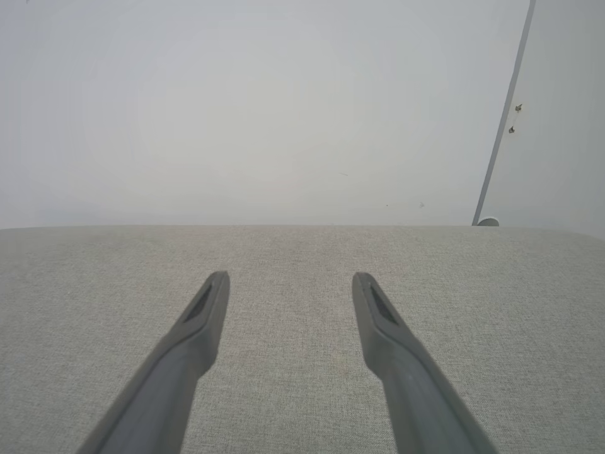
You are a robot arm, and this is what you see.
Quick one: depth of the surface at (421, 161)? approx. 56.6 cm
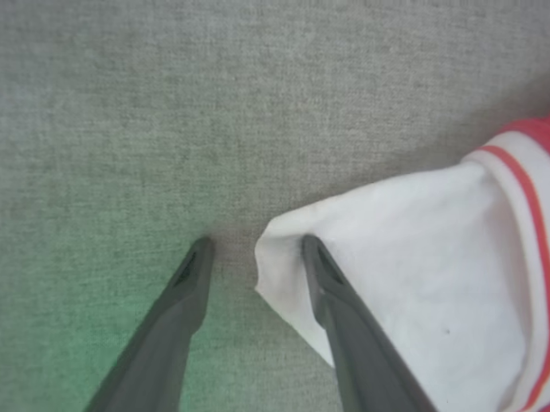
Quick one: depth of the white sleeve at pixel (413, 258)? approx. 10.3 cm
